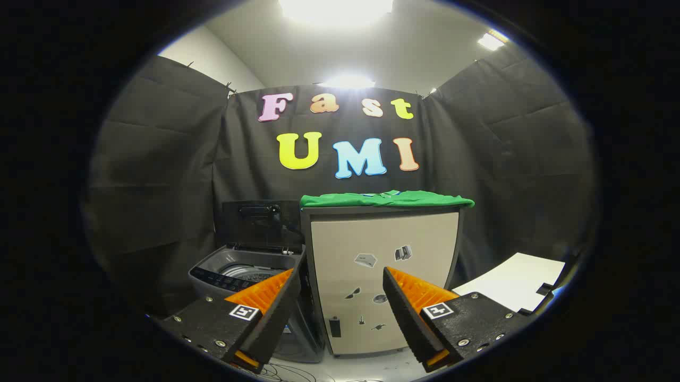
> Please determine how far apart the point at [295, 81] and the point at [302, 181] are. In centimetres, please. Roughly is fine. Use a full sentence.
A straight line from the point at [295, 81] to the point at [302, 181] would be 264 centimetres long.
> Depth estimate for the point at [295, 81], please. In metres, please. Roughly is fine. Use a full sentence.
The z-distance from the camera to the point at [295, 81] is 2.35 metres.
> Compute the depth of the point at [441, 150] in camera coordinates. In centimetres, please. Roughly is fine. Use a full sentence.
From the lens, the point at [441, 150] is about 112 centimetres away.
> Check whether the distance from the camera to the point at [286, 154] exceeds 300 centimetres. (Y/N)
N
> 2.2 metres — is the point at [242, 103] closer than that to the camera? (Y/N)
Y
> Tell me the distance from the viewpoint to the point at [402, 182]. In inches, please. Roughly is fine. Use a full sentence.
The estimated depth of the point at [402, 182] from the camera is 46 inches.
